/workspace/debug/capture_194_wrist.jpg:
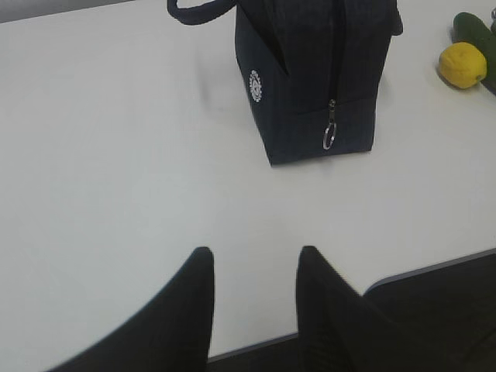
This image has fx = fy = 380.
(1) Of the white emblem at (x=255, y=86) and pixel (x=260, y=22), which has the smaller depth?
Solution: Pixel (x=260, y=22)
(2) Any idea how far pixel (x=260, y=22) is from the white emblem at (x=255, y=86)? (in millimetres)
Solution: 77 millimeters
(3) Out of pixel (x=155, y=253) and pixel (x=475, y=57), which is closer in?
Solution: Pixel (x=155, y=253)
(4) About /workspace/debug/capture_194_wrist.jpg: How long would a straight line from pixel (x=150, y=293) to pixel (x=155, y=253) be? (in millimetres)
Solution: 37 millimeters
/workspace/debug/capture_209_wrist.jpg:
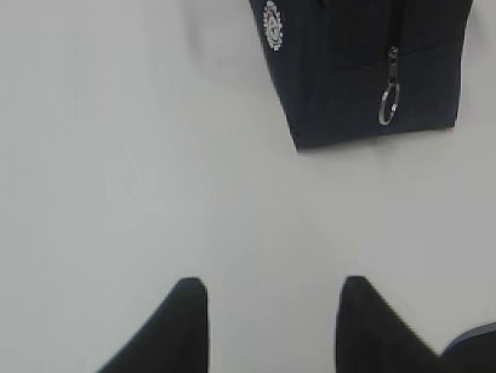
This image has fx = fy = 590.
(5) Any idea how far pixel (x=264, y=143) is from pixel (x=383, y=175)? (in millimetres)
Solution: 86 millimeters
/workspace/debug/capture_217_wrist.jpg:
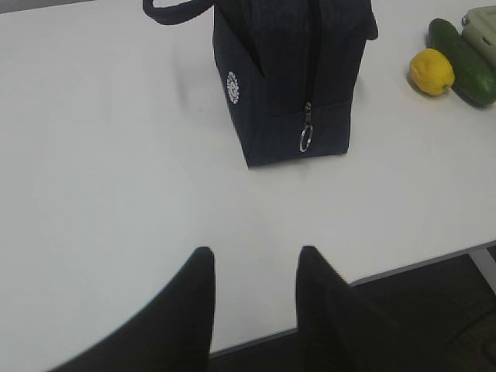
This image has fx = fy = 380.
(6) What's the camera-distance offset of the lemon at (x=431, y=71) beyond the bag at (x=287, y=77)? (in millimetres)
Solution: 145 millimeters
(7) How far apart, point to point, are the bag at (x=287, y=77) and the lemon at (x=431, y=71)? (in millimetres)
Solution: 244 millimeters
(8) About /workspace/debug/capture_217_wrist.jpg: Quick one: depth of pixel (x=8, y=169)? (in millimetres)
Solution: 409 millimeters
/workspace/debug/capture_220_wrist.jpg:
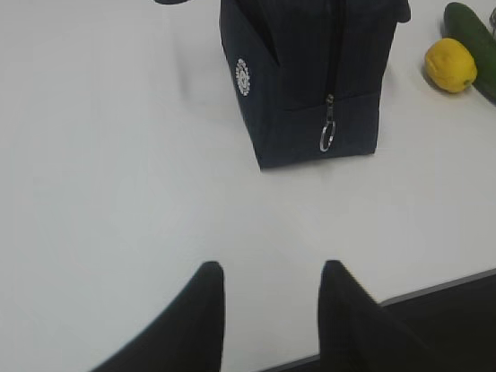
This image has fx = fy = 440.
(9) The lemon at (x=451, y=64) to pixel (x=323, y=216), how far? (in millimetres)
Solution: 228 millimeters
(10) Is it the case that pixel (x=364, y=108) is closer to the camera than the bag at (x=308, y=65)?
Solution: No
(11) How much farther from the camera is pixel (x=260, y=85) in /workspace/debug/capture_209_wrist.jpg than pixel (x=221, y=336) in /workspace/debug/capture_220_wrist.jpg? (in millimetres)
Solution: 338 millimeters
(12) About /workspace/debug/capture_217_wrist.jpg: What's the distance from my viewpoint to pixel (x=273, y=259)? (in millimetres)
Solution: 355 millimeters
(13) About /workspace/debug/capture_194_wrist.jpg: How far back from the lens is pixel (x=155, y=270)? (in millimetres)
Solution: 350 millimeters
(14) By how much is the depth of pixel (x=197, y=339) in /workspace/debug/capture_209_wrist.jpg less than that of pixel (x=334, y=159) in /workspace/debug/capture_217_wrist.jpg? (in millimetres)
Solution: 324 millimeters
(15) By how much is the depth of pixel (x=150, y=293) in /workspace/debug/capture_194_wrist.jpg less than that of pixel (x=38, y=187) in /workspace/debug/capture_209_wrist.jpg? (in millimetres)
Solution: 71 millimeters
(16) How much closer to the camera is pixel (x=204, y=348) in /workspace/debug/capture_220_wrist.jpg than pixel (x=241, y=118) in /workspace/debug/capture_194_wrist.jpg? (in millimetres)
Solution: 372 millimeters
